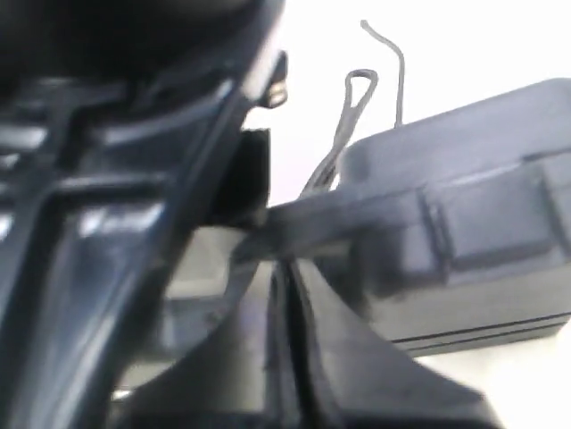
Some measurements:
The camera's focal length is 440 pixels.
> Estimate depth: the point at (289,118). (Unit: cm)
~45.5 cm
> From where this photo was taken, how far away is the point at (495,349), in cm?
~29.3 cm
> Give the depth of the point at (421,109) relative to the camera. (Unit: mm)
~395 mm
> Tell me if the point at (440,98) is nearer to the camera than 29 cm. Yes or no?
no
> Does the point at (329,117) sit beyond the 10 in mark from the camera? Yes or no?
yes
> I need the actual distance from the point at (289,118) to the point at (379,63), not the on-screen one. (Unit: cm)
~10.4 cm
